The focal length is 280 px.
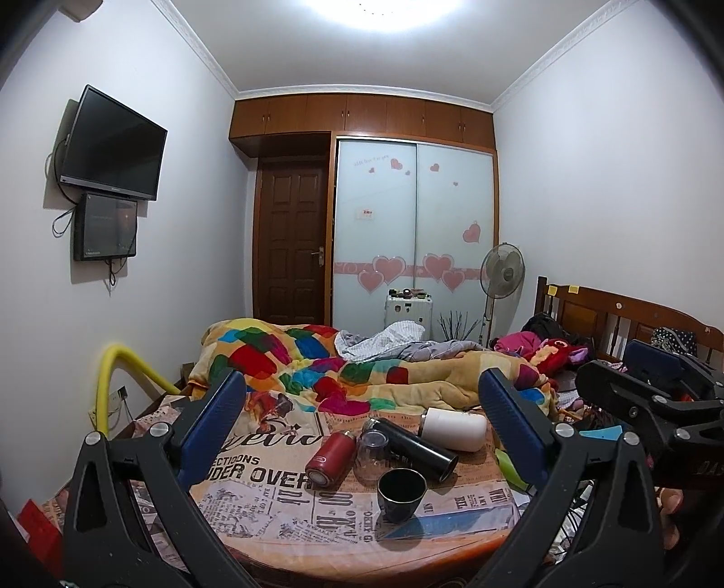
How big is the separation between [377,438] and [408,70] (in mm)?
2467

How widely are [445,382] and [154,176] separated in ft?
5.740

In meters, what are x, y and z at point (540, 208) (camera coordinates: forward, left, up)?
(1.666, -1.290, 0.604)

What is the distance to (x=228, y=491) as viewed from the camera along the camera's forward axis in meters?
0.362

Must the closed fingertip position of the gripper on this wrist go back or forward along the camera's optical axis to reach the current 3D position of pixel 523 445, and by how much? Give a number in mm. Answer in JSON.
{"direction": "back", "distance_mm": 52}

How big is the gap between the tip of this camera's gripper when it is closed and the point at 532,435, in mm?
83

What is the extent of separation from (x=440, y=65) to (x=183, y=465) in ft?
8.158

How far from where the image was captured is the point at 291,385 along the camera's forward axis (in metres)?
0.951

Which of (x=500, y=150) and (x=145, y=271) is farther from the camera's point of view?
(x=500, y=150)

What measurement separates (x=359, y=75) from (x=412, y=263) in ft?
5.748

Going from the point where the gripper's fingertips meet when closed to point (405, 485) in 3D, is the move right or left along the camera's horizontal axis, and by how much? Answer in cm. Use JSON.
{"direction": "right", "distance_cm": 6.6}

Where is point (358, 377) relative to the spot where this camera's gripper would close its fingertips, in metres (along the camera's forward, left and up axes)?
(0.875, 0.018, -0.287)

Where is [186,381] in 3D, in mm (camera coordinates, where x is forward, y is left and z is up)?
(1645, 1276, -650)

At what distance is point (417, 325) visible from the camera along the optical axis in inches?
55.33

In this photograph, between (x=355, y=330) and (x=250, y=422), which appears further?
(x=355, y=330)

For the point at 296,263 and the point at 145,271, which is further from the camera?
the point at 296,263

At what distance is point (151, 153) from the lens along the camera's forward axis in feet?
3.435

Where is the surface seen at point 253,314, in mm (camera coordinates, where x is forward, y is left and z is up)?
(3031, 1259, -258)

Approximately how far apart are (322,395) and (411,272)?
167.8 centimetres

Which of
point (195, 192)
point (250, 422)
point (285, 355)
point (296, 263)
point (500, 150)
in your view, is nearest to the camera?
point (250, 422)

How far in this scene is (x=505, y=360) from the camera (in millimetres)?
882

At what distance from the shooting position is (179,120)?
51.28 inches

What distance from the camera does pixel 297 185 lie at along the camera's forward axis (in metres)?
2.843

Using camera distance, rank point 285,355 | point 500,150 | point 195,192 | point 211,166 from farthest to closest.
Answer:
point 500,150, point 211,166, point 195,192, point 285,355

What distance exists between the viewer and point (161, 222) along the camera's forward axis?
1367mm

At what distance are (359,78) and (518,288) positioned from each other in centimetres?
225.6

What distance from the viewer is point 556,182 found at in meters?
1.413
